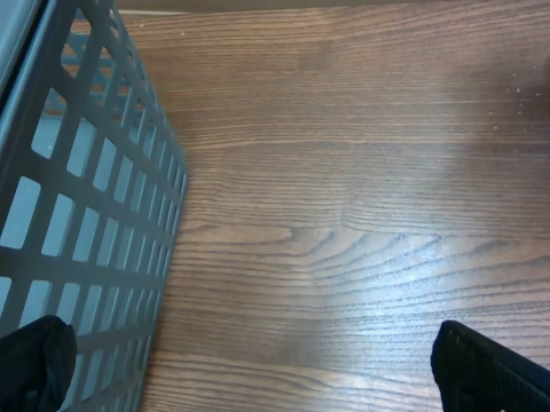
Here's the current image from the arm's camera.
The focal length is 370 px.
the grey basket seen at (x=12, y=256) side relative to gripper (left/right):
Left
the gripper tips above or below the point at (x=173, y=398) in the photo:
Above
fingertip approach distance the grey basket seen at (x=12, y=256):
4 centimetres
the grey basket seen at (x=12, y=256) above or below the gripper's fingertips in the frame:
Above
